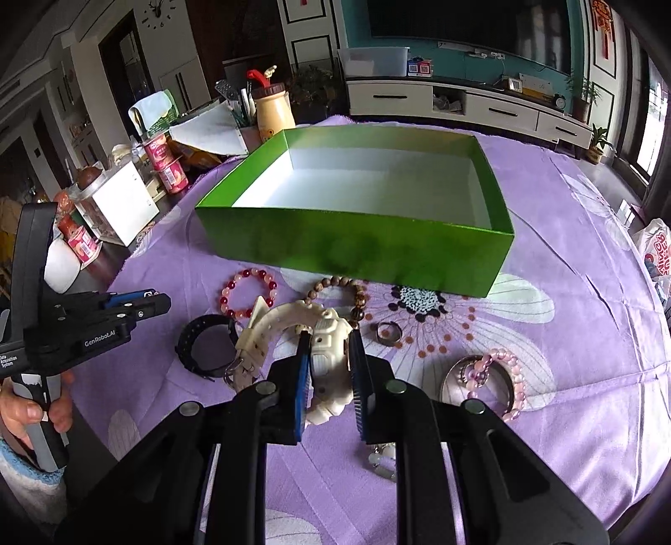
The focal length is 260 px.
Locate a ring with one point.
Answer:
(388, 333)

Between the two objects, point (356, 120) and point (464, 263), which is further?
point (356, 120)

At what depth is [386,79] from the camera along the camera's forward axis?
4.496 feet

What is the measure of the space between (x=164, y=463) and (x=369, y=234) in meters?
0.177

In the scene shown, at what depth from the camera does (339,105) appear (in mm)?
1693

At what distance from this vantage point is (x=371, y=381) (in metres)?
0.079

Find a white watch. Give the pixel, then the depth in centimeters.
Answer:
[328,356], 9.8 centimeters

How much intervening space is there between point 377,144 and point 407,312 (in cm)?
23.9

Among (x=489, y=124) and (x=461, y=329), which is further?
(x=489, y=124)

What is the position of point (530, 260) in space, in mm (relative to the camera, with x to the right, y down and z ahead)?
(210, -12, 214)

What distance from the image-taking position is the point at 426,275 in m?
0.199

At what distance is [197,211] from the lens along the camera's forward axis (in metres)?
0.224

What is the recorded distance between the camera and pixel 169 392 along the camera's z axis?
0.176 m

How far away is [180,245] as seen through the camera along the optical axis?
308 mm

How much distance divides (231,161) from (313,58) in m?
1.851

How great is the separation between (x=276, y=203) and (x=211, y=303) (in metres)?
0.161

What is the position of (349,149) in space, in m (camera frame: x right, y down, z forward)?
(0.025, -0.175, 0.339)

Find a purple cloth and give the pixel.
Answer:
(566,259)

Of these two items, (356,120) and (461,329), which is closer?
(461,329)

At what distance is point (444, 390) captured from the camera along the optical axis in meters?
0.154
